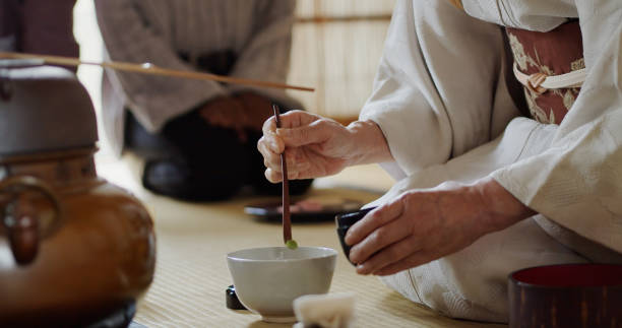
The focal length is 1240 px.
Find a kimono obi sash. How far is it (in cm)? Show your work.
Position in the image: (549, 69)
Edges: (547, 31), (553, 123)
Size in the image = √((553 − 547)² + (123 − 31)²) = 92 px
Actual size ≈ 11.7 cm
Distance = focal length × actual size ÷ size in the image = 1240 × 11.7 ÷ 92 = 157.7 cm
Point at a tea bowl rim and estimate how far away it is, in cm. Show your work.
Position in the image: (323, 256)
Edges: (227, 256), (337, 252)
Size in the image = √((337 − 227)² + (256 − 252)²) = 110 px
Actual size ≈ 13.1 cm
Distance = focal length × actual size ÷ size in the image = 1240 × 13.1 ÷ 110 = 147.7 cm
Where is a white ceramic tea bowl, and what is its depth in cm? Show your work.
Position in the image: (280, 277)
Edges: (235, 285), (333, 267)
Size in the image = √((333 − 235)² + (285 − 267)²) = 100 px
Actual size ≈ 11.5 cm
Distance = focal length × actual size ÷ size in the image = 1240 × 11.5 ÷ 100 = 142.6 cm
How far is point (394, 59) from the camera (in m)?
1.805
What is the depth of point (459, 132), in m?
1.728
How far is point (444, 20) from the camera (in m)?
1.742
